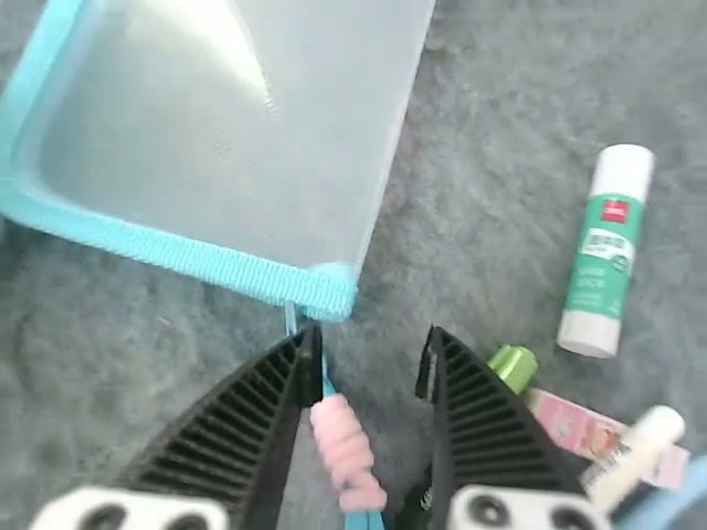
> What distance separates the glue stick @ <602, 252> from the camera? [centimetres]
18.4 centimetres.
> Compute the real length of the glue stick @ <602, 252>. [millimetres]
83 millimetres.
